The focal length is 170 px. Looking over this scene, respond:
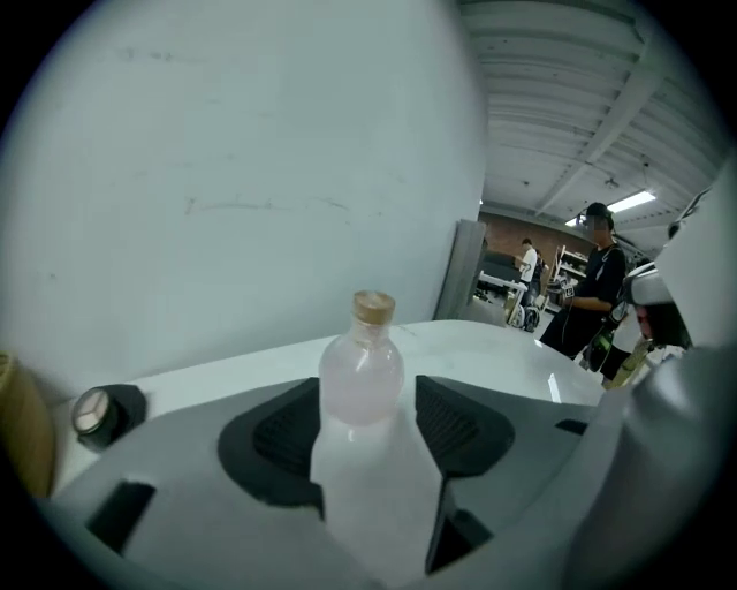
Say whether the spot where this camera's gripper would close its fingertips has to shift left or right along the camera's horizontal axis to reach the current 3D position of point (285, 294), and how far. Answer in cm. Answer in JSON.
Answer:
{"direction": "left", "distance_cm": 12.4}

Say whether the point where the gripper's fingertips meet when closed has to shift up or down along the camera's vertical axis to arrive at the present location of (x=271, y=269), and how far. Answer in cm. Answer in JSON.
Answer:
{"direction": "up", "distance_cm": 8.5}

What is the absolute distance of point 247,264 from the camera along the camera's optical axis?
17.4 centimetres

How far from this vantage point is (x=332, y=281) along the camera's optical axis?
29.2 cm

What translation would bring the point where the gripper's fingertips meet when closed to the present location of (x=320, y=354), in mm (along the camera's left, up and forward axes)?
(73, -28, 113)

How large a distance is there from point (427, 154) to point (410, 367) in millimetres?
535

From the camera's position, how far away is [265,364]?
0.603 feet

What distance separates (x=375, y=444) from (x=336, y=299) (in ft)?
0.78

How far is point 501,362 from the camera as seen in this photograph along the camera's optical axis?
246 mm

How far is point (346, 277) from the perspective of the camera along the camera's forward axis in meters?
0.32

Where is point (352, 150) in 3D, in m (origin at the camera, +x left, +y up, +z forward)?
(0.025, 0.225, 0.226)

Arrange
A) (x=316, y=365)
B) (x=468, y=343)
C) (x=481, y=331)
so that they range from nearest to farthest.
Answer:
(x=316, y=365)
(x=468, y=343)
(x=481, y=331)

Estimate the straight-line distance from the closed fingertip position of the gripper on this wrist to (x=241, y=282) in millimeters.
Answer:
181

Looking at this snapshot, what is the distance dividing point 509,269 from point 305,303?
3.71 metres

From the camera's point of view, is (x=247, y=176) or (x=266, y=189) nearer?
(x=247, y=176)

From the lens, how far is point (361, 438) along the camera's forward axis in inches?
4.96

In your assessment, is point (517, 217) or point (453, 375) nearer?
point (453, 375)

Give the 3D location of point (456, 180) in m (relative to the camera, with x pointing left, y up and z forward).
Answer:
(-0.395, 0.515, 0.654)

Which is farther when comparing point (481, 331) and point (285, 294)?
point (481, 331)

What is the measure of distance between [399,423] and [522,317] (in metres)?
3.94

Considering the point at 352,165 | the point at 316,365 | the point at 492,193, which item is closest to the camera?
the point at 316,365

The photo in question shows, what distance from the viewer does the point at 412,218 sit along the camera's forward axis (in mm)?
445

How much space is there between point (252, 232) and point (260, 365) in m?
0.16

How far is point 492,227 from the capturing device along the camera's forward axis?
4.55 meters

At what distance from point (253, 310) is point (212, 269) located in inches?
2.87

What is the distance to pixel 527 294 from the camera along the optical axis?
286.2 cm

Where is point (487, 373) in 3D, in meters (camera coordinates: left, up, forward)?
(-0.178, -0.120, 0.218)
